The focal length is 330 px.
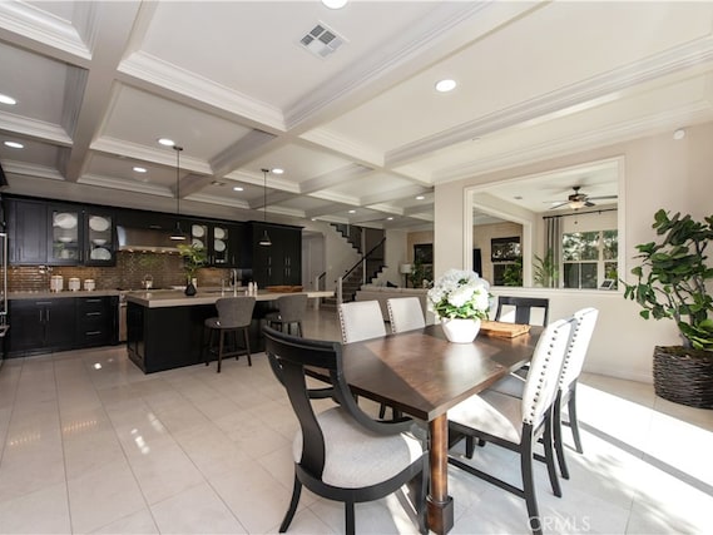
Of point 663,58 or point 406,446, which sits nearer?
point 406,446

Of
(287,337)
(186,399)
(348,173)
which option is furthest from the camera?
(348,173)

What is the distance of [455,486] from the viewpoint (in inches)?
74.3

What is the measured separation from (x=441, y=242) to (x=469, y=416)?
398 centimetres

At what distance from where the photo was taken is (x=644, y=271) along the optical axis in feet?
12.0

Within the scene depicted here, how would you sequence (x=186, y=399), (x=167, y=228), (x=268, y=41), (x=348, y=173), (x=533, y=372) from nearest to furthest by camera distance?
(x=533, y=372)
(x=268, y=41)
(x=186, y=399)
(x=348, y=173)
(x=167, y=228)

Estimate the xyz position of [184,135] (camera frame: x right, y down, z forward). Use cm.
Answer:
(-203, -156, 392)

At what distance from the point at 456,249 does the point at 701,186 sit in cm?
271

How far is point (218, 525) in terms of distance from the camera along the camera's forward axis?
1.60 m

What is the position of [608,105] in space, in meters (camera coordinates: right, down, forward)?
(2.51, -1.61, 3.36)

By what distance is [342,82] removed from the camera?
2774 mm

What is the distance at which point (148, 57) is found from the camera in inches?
99.2

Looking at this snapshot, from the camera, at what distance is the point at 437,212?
5.56m

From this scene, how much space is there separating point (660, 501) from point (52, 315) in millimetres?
6781

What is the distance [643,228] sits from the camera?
3.65 m

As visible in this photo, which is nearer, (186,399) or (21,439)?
(21,439)

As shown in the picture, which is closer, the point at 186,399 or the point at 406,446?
the point at 406,446

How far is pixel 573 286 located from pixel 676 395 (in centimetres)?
644

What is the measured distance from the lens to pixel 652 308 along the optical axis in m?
3.23

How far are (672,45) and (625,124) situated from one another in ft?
4.58

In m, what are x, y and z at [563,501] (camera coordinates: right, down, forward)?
(1.08, 1.23, 1.77)

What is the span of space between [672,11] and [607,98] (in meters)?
0.76

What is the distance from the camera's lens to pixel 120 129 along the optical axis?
3.72 m
